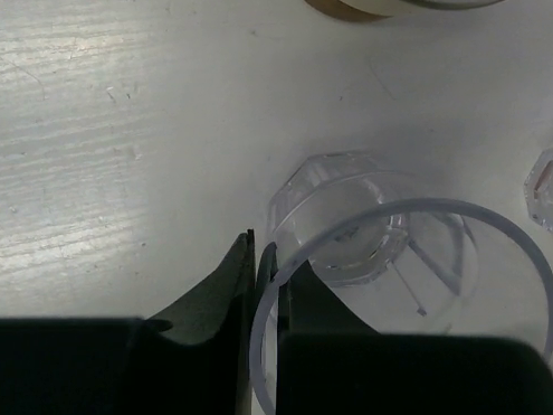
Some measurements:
sensor-to-point at (x=75, y=261) distance: 19cm
the point at (x=20, y=304) distance to camera: 19cm
distance from camera to the point at (x=56, y=290): 19cm
point-to-point distance the point at (x=20, y=304)–the point at (x=170, y=169): 9cm
lens-to-point at (x=426, y=156) distance: 19cm
true distance the point at (x=426, y=156) to the point at (x=542, y=59): 7cm
lens-to-point at (x=542, y=59) distance: 19cm
